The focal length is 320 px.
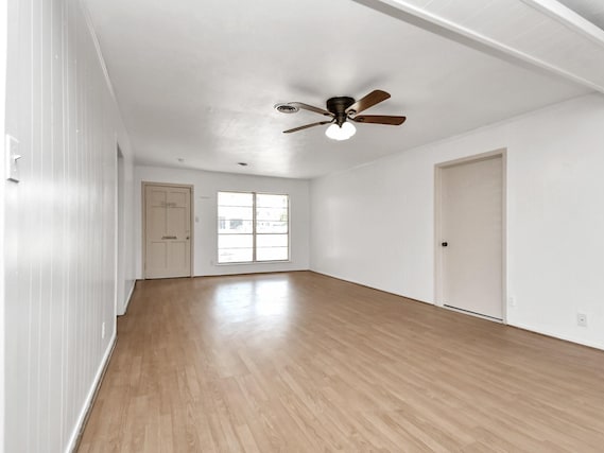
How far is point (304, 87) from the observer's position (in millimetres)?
2920

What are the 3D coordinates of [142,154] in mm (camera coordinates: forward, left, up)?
(5711, 2834, 1287)

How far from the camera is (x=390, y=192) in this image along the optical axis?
568 centimetres

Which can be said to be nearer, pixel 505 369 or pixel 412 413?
pixel 412 413

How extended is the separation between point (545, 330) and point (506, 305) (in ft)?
1.49

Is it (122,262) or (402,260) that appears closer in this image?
(122,262)

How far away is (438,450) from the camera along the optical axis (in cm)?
168

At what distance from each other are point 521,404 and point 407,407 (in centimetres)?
77

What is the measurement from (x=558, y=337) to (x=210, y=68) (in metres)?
4.29

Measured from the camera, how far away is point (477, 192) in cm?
427

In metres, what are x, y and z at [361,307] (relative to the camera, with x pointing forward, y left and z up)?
(4.71, -0.88, -1.20)

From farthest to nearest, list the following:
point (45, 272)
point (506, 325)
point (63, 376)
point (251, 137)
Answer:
1. point (251, 137)
2. point (506, 325)
3. point (63, 376)
4. point (45, 272)

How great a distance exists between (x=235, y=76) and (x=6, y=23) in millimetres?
2001

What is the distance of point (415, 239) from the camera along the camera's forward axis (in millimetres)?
5130

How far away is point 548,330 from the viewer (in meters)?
3.41

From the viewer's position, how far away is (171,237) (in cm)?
709

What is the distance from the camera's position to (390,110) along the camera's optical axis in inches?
138

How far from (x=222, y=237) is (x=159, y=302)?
292 centimetres

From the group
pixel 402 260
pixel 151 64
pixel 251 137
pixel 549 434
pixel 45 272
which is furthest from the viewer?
pixel 402 260

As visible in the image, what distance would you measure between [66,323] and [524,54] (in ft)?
10.0

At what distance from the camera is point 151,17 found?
1986 mm

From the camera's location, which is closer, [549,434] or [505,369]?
[549,434]

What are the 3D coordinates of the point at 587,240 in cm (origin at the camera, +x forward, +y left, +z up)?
(312, -283, -14)
